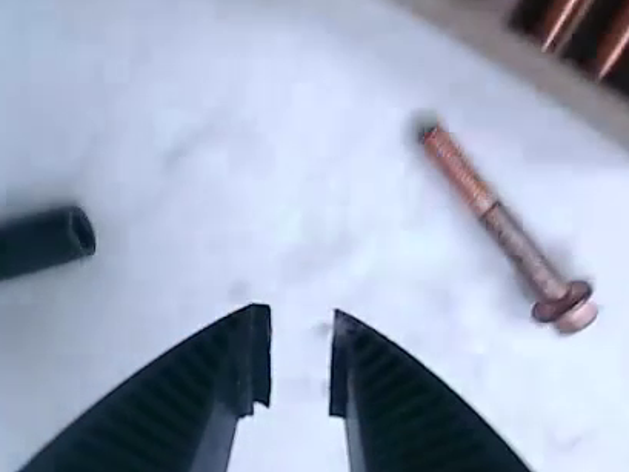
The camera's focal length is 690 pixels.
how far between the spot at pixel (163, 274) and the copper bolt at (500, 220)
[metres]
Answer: 0.103
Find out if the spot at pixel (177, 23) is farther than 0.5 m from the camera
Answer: no
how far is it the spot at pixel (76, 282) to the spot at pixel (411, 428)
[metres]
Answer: 0.145
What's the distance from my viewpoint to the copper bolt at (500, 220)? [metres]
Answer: 0.202
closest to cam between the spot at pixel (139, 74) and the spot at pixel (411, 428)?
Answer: spot at pixel (411, 428)
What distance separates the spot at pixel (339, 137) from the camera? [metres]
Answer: 0.204
